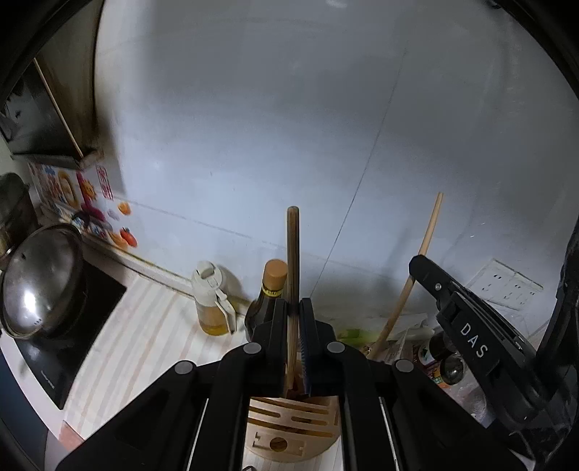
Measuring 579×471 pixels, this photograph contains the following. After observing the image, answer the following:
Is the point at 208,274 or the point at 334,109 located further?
the point at 208,274

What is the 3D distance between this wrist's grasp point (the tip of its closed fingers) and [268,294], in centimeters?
19.7

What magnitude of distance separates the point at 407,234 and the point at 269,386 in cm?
27.5

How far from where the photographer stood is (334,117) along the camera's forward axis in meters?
0.199

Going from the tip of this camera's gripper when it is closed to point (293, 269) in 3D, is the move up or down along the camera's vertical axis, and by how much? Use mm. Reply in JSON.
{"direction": "up", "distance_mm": 21}

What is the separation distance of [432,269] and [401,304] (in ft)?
0.155

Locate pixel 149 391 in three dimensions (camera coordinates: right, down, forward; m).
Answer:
(-0.044, 0.045, 0.047)

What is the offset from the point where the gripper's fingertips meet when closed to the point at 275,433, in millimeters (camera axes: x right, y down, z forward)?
(-17, 171, 50)

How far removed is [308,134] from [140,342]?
0.512m

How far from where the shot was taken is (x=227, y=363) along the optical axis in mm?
65

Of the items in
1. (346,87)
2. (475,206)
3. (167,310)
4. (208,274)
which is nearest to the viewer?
(346,87)

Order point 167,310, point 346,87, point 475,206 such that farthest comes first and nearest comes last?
point 167,310 → point 475,206 → point 346,87

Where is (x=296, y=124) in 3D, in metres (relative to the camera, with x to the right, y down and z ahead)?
(0.006, -0.131, 0.212)

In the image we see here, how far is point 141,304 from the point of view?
0.440 meters

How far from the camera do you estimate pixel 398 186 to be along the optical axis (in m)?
0.233

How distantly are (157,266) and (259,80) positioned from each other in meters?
0.476

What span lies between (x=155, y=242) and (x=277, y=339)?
17.35 inches

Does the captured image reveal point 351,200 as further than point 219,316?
No

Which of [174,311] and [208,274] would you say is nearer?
[208,274]

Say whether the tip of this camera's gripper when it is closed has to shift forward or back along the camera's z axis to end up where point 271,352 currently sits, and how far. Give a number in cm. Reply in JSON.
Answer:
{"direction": "back", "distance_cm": 5.4}

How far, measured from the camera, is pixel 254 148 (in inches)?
9.50

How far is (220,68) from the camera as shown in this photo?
0.582ft

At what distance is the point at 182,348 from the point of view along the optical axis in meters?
0.399

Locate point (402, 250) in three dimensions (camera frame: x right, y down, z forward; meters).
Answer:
(0.161, 0.006, 0.292)

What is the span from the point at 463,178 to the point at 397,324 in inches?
10.43

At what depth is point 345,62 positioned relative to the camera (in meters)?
0.155

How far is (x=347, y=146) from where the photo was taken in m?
0.217
